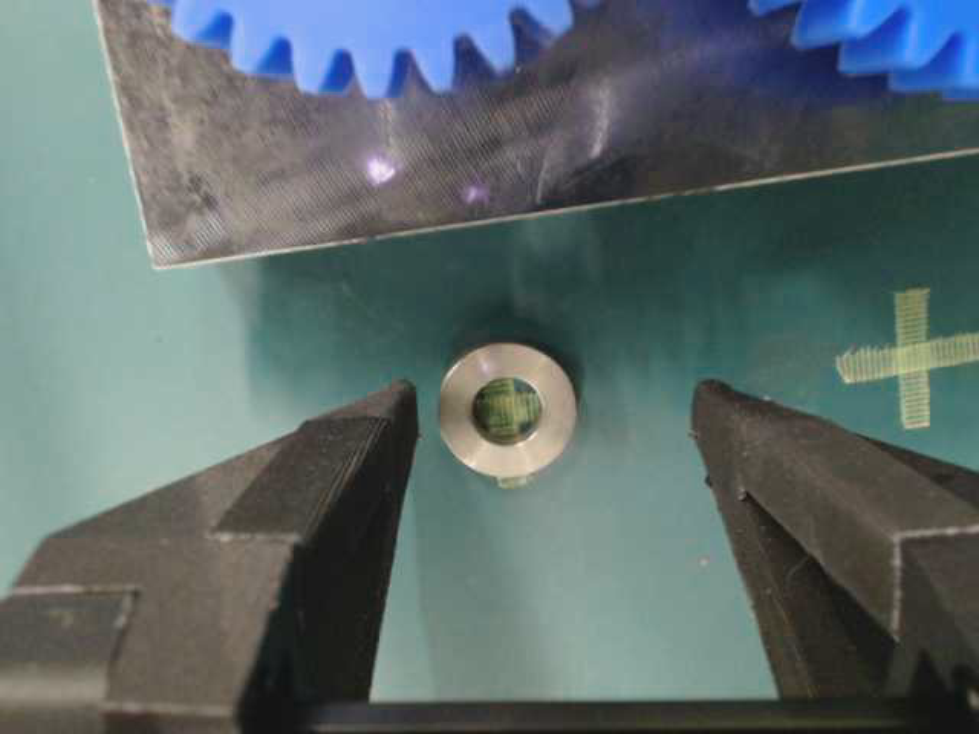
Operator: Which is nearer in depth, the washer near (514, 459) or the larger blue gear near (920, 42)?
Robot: The larger blue gear.
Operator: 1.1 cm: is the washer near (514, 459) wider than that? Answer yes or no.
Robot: Yes.
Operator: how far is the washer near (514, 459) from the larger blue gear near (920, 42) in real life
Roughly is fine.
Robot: 9 cm.
